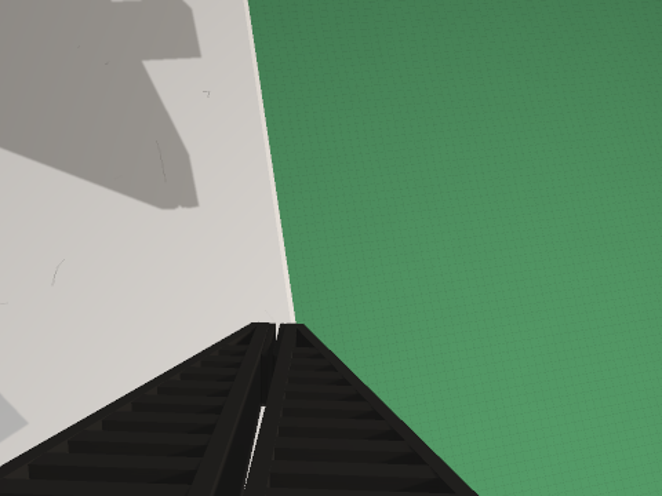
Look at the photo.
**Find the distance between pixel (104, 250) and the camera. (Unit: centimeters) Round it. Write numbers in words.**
twenty centimetres

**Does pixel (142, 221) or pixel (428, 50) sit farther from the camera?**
pixel (428, 50)

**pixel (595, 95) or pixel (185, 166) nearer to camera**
pixel (185, 166)

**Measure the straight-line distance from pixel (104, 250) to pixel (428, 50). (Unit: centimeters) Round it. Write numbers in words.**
one hundred five centimetres

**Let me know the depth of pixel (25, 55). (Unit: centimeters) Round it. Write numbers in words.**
twenty-two centimetres

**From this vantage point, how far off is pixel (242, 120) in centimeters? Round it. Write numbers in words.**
twenty-two centimetres

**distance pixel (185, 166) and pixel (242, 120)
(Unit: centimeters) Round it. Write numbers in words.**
three centimetres

